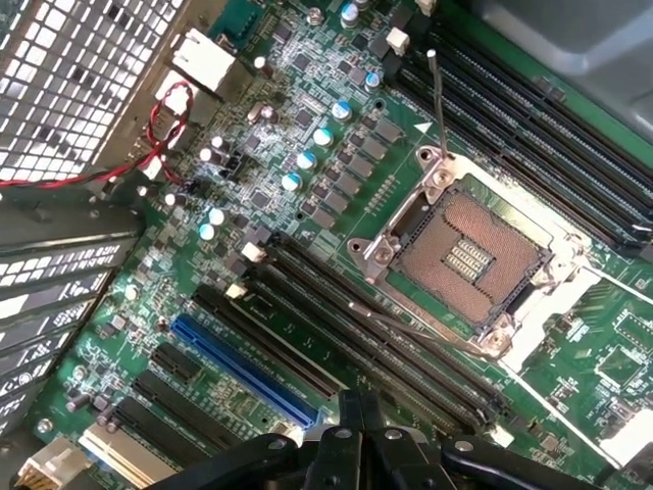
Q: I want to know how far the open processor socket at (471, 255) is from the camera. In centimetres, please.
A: Around 19.9 centimetres.
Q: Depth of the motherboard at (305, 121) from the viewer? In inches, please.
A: Around 7.9 inches.
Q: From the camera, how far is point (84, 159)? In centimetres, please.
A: Around 17.1 centimetres.
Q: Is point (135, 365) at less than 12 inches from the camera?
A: Yep.
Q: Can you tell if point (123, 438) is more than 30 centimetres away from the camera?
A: Nope.
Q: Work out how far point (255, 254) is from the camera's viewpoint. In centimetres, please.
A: Around 19.1 centimetres.
